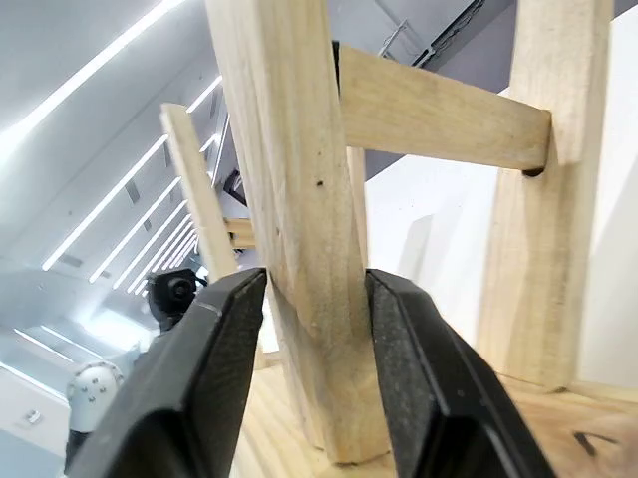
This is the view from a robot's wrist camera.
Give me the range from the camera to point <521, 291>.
14.5 cm.
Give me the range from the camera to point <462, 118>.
11.9 cm.
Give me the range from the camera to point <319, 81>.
8.5 cm.
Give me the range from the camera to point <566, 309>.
13.2 cm.
